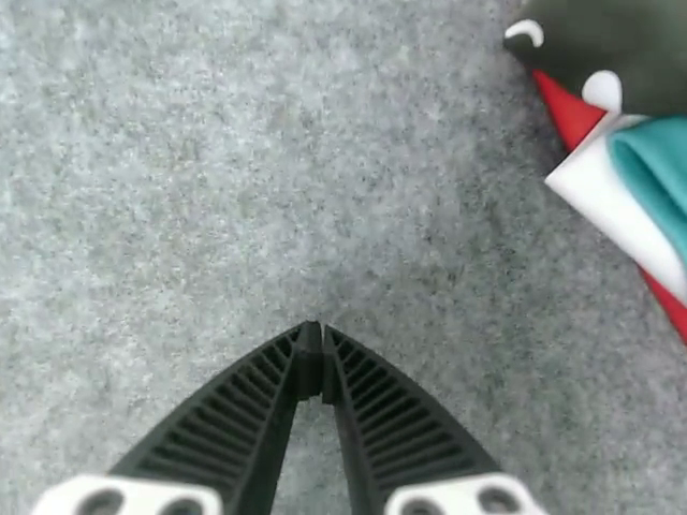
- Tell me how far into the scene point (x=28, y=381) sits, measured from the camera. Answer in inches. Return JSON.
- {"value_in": 5.3}
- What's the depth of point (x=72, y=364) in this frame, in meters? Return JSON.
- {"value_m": 0.136}
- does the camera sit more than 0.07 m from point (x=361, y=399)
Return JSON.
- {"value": true}
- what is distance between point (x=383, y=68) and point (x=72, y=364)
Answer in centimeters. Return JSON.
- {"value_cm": 12.3}
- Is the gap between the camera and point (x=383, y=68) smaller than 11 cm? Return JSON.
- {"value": false}
